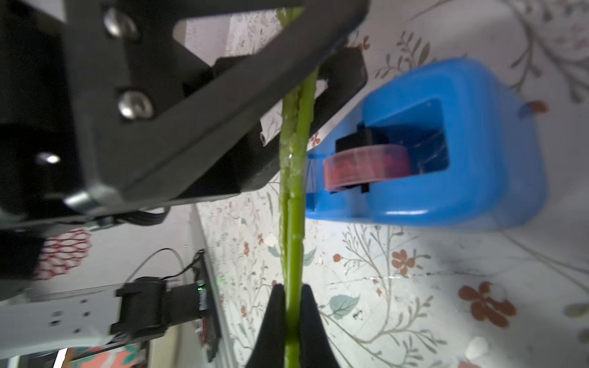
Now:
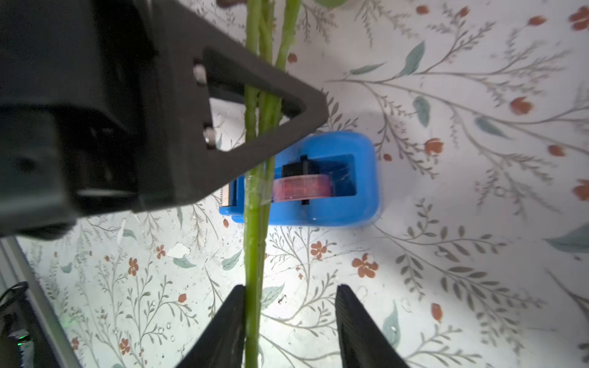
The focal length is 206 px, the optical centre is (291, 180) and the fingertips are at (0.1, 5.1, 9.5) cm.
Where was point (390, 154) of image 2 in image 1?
[545, 99]
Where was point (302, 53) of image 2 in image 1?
out of view
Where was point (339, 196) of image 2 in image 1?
[418, 175]
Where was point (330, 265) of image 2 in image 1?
[421, 287]
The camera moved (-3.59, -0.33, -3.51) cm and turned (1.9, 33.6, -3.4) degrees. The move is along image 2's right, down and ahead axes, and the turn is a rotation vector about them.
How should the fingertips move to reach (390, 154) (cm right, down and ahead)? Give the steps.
Match in image 1: (545, 99)
Lens distortion: small
Corrected for the turn = (545, 99) rotated by (-1.9, -33.6, 3.4) degrees = (357, 140)
Parallax in x = 357 - 390 = -33 px
Pixels from centre = 357 - 291 = 66 px
Depth = (focal length · move right - pixels from centre · move ahead) / parallax = (206 · (-3.59) - 66 · (-3.51)) / (-33) = (-739.54 - (-231.66)) / (-33) = -507.88 / (-33) = 15.4 cm
Right of the camera = (x - centre x) · depth / focal length = (390 - 291) · 15.4 / 206 = 7.4 cm
Down from the camera = (y - centre y) · depth / focal length = (154 - 180) · 15.4 / 206 = -1.9 cm
Offset = (right, down, depth) - fingertips = (7.4, -1.9, 15.4) - (0.1, 5.1, 9.5) = (7.3, -7.0, 5.9) cm
Between the fingers? no
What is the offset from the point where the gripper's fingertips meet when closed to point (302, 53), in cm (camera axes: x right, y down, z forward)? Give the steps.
Match in image 1: out of view, so can't triangulate
Estimated depth ≈ 19.8 cm
Right of the camera ≈ 1.1 cm
Down from the camera ≈ -11.3 cm
Offset = (right, down, depth) - fingertips = (1.1, -11.3, 19.8) - (0.1, 5.1, 9.5) = (1.0, -16.4, 10.3) cm
Between the fingers? no
